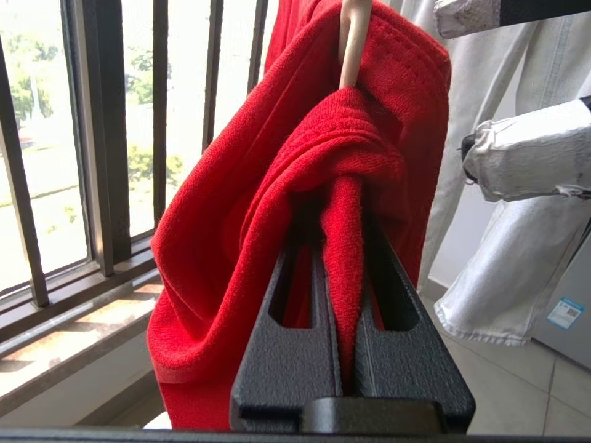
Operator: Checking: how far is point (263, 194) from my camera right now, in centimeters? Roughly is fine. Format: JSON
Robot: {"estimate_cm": 11}
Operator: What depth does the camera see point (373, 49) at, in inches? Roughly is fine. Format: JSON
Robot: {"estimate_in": 4}
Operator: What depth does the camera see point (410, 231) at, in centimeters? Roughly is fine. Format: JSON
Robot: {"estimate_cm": 13}
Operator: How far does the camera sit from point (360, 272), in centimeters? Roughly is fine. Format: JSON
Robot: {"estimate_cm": 9}
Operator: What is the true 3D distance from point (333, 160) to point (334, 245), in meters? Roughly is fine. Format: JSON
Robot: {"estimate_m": 0.02}
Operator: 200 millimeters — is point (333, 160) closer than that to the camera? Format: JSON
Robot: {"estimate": true}
